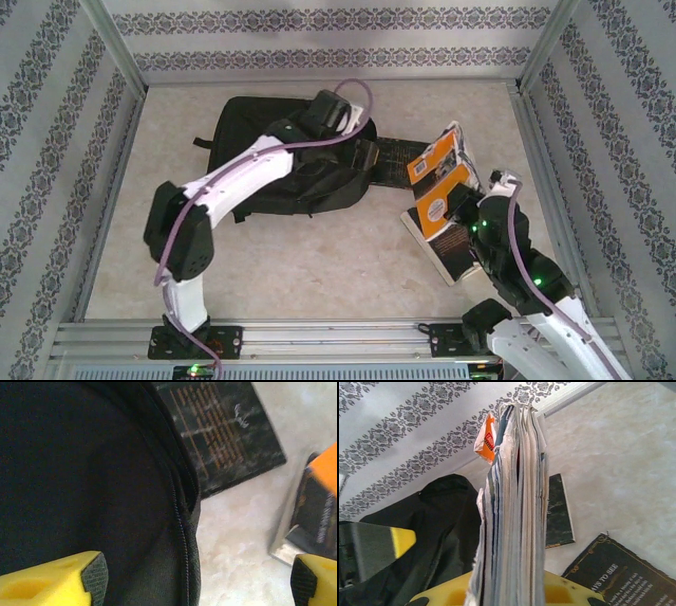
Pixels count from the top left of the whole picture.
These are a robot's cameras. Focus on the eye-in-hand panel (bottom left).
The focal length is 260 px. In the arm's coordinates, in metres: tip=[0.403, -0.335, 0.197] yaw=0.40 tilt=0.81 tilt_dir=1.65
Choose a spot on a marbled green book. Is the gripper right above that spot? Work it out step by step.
Marbled green book: pixel (218, 433)
Where the gripper would land: (145, 557)
Gap right in the image ≈ 0.073 m
Gap up in the image ≈ 0.131 m
Image right, in the arm's axes = (cos(yaw), sin(yaw)) = (cos(0.40), sin(0.40)) = (0.921, 0.389)
Image up, in the arm's axes = (-sin(yaw), cos(yaw)) = (-0.389, 0.921)
Move = gap right × image right + gap up × image up = 0.073 × (0.921, 0.389) + 0.131 × (-0.389, 0.921) = (0.016, 0.149) m
Goal = tip + move = (0.403, -0.335) + (0.016, 0.149) = (0.419, -0.186) m
Distance to move = √(0.016² + 0.149²) = 0.150 m
Lined up (within 0.02 m)? 0.150 ≥ 0.02, so no
